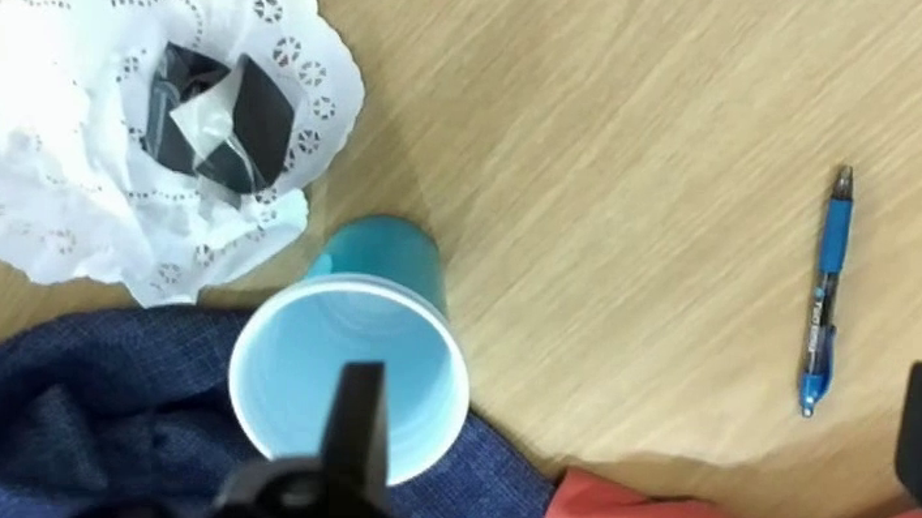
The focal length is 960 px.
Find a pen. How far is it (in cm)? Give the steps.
Pixel: (827, 261)
Edge pixels: (809, 416), (845, 166)
Apparent span = sqrt((845 - 809)**2 + (416 - 166)**2) = 253 px
Actual span ~ 13.3 cm
Depth = focal length * actual span / apparent span = 960 * 13.3 / 253 = 50.5 cm
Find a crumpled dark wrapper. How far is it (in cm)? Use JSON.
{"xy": [257, 121], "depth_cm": 42.8}
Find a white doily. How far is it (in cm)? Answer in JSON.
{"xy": [35, 64], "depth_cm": 44.2}
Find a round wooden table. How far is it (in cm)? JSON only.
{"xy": [609, 11], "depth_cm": 43.6}
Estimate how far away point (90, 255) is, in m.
0.468
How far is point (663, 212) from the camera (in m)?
0.474
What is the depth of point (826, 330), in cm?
48.5
